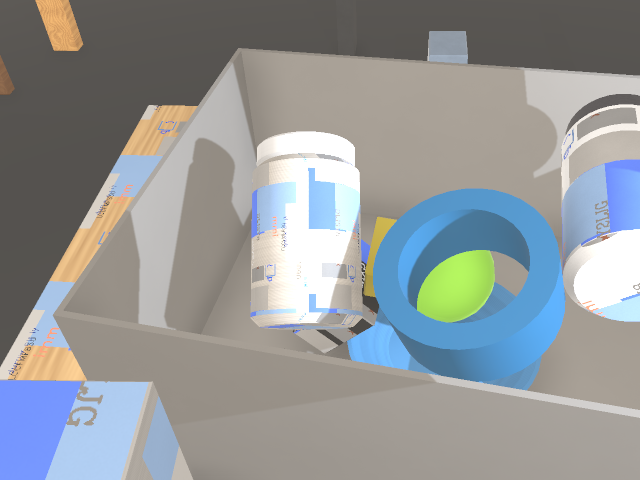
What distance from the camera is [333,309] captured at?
40.7cm

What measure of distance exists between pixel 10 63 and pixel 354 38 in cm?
149.5

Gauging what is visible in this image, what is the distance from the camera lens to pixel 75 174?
221.9 centimetres

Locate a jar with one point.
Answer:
(306, 233)

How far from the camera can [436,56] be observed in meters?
2.132

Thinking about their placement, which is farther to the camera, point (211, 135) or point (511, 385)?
point (211, 135)

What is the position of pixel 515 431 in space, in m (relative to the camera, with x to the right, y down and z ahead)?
(0.095, 0.093, 0.317)

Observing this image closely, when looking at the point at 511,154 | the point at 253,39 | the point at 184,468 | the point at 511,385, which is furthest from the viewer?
the point at 253,39

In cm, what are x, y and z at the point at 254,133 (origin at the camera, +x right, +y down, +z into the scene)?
(-6.1, -10.0, 61.1)

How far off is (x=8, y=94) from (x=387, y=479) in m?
2.692

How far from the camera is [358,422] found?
0.348m

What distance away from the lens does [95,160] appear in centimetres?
227.2

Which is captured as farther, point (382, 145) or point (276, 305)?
point (382, 145)

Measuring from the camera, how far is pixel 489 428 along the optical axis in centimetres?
32.1

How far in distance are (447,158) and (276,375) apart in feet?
1.019

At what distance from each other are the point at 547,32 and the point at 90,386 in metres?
2.911

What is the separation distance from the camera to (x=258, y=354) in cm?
32.6

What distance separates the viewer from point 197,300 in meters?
0.531
